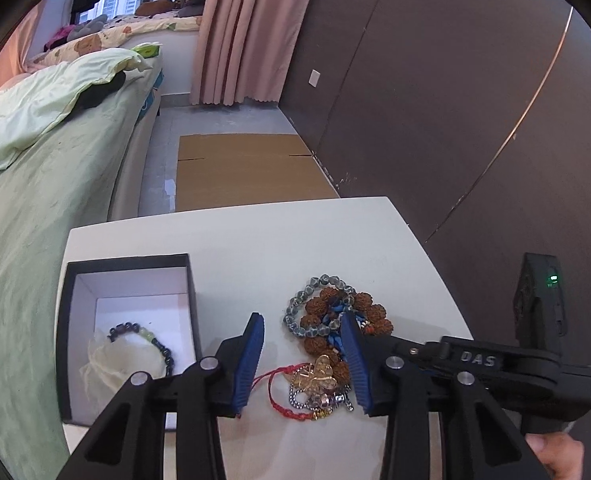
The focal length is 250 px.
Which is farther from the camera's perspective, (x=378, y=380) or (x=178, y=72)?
(x=178, y=72)

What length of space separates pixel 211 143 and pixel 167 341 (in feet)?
3.801

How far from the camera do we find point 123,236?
0.698 feet

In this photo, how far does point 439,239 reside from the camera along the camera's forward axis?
0.631m

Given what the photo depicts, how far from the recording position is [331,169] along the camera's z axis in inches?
43.73

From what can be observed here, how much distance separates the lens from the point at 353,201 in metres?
0.334

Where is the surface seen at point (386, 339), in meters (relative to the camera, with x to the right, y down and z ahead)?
(0.075, 0.081, 0.179)

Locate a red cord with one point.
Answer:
(278, 395)

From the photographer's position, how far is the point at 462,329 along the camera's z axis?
9.33 inches

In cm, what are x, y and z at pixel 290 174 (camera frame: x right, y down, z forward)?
(-2.3, -30.1, 109.3)

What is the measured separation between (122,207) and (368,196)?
0.821 metres

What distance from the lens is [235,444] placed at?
0.130 meters

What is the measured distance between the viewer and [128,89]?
0.491 meters

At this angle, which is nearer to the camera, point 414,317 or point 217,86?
point 414,317

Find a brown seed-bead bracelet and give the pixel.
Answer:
[373, 314]

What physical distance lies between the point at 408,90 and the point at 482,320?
0.733 meters

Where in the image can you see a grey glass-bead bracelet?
(304, 304)

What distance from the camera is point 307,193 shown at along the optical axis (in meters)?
1.036

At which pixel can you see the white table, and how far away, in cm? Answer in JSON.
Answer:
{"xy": [240, 260], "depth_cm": 23.3}

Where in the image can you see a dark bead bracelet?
(145, 336)

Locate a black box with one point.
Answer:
[192,300]

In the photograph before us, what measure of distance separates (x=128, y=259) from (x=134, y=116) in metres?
0.674

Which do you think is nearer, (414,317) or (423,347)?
(423,347)
